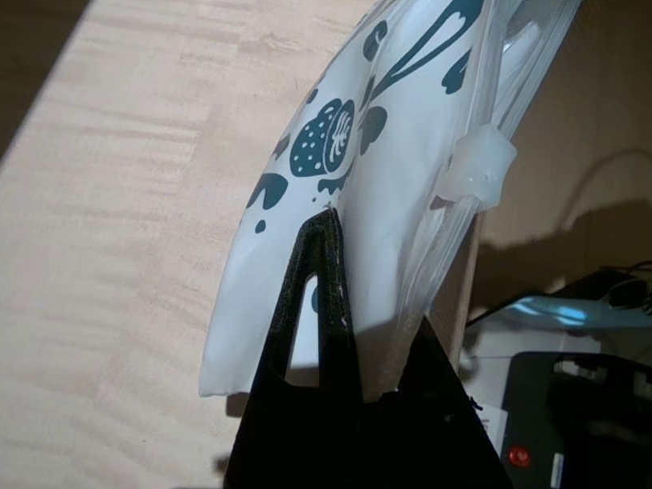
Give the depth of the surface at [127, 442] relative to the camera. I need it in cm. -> ~18.6 cm.
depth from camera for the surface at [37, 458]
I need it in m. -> ~0.182 m.
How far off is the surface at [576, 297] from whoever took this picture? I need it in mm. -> ~758 mm.
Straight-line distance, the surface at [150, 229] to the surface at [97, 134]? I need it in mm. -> ~55 mm.
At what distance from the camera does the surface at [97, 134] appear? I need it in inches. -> ~9.1 in.
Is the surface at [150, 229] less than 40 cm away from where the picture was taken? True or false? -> True.
